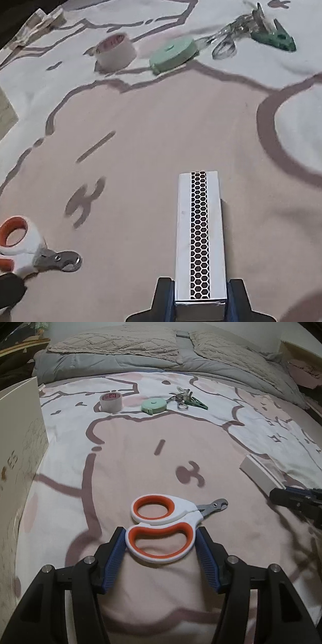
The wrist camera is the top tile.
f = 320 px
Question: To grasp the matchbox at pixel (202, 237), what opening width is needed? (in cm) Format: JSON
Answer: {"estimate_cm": 1.9}

